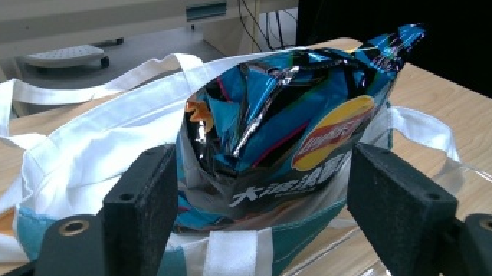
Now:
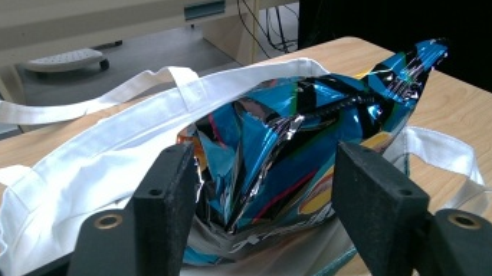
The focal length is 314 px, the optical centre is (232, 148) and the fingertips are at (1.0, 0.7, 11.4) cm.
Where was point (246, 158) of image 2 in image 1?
[250, 103]
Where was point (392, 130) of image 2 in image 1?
[374, 95]
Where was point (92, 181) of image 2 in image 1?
[101, 154]
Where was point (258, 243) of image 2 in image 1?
[255, 201]
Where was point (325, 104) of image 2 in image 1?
[317, 62]
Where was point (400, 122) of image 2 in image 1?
[382, 90]
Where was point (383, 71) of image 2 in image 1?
[369, 48]
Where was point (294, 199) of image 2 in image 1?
[288, 151]
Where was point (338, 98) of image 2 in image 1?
[328, 60]
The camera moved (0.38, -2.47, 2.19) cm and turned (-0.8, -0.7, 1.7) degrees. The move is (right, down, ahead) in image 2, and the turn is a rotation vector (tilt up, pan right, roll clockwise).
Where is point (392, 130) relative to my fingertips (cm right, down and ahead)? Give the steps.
Same point in image 1: (374, 95)
Lens distortion: small
With the camera's turn undone = (374, 95) rotated by (0.8, 0.7, -1.7) degrees = (377, 86)
Disparity in y = 86 − 130 = -44 px
Pixels from centre = 86 − 148 = -62 px
Depth = (focal length × move down − pixels from centre × move ahead) / disparity = (314 × (-2.47) − (-62) × 2.19) / (-44) = (-775.58 − (-135.78)) / (-44) = -639.8 / (-44) = 14.5 cm
Right of the camera = (x − centre x) × depth / focal length = (392 − 232) × 14.5 / 314 = 7.4 cm
Down from the camera = (y − centre y) × depth / focal length = (130 − 148) × 14.5 / 314 = -0.8 cm
Offset = (right, down, depth) − fingertips = (7.4, -0.8, 14.5) − (1.0, 0.7, 11.4) = (6.4, -1.5, 3.1) cm
Between the fingers? no
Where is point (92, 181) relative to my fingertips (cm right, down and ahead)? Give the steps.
Same point in image 1: (101, 154)
Lens distortion: small
With the camera's turn undone = (101, 154) rotated by (0.8, 0.7, -1.7) degrees = (106, 153)
Disparity in y = 153 − 181 = -28 px
Pixels from centre = 153 − 148 = 5 px
Depth = (focal length × move down − pixels from centre × move ahead) / disparity = (314 × (-2.47) − 5 × 2.19) / (-28) = (-775.58 − 10.95) / (-28) = -786.53 / (-28) = 28.1 cm
Right of the camera = (x − centre x) × depth / focal length = (92 − 232) × 28.1 / 314 = -12.5 cm
Down from the camera = (y − centre y) × depth / focal length = (181 − 148) × 28.1 / 314 = 3.0 cm
Offset = (right, down, depth) − fingertips = (-12.5, 3.0, 28.1) − (1.0, 0.7, 11.4) = (-13.5, 2.3, 16.7) cm
Between the fingers? no
